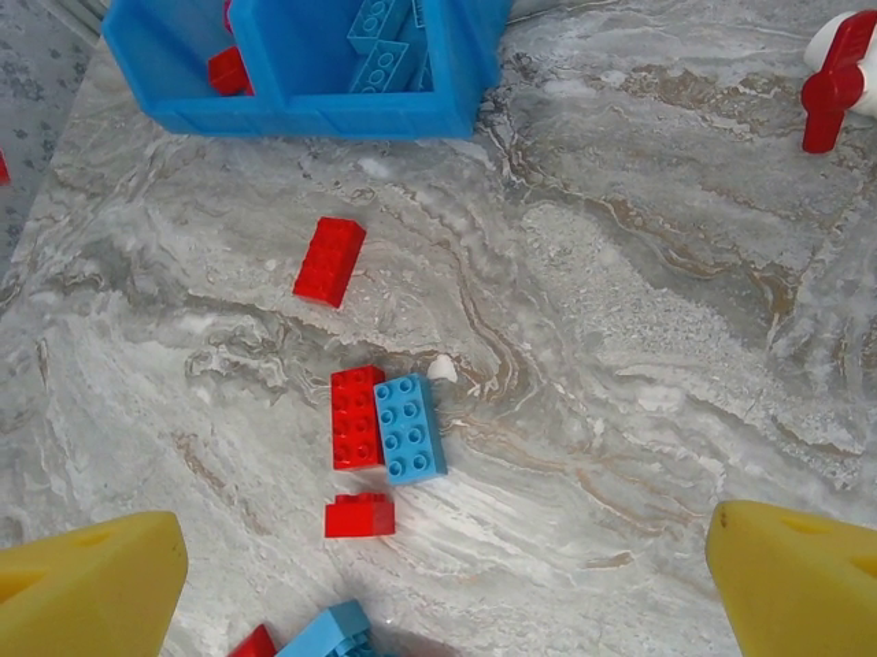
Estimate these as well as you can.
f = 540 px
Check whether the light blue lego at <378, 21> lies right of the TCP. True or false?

false

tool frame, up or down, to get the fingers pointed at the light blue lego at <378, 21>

up

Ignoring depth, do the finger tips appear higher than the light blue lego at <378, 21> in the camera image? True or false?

false

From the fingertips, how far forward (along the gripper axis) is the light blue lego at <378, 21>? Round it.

about 43 centimeters

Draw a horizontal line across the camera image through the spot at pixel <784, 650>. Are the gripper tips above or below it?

above

